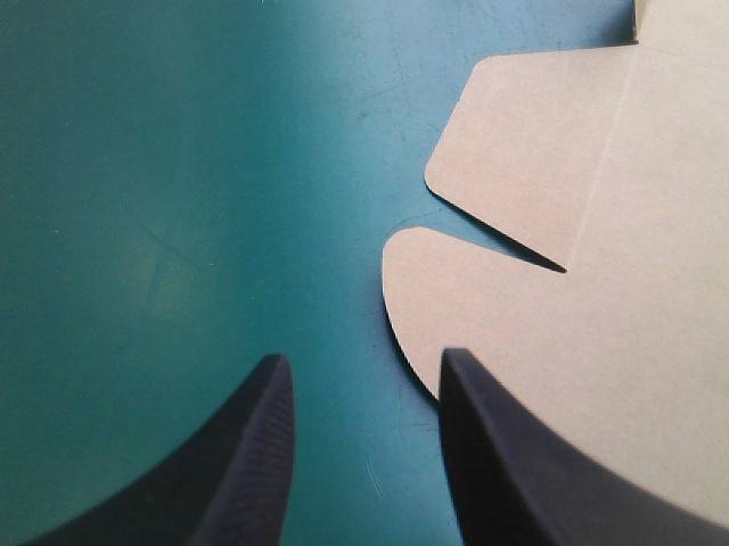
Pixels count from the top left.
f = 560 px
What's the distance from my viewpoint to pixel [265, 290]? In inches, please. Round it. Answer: 13 inches
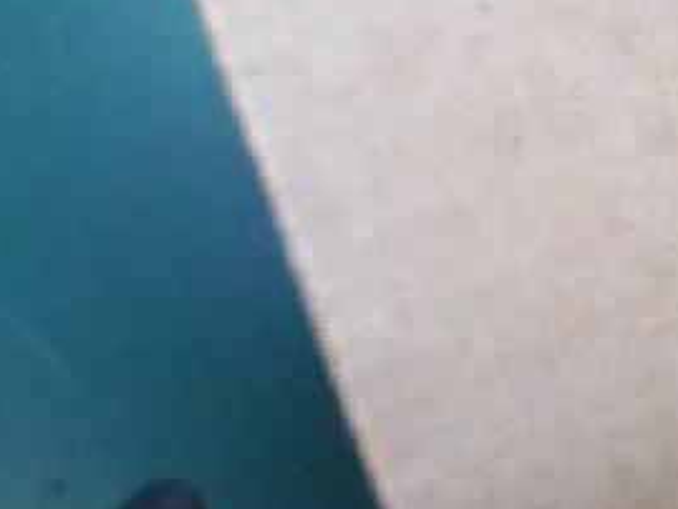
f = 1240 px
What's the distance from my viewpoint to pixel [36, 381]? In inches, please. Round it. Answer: 10 inches
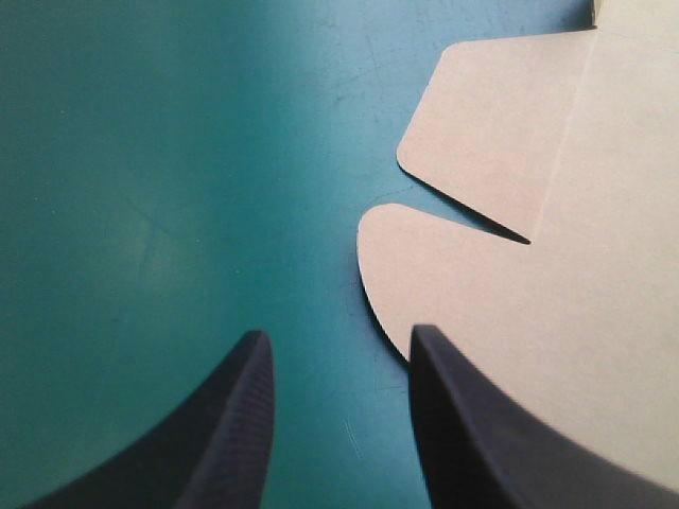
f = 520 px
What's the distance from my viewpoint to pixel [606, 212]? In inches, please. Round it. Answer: 12 inches
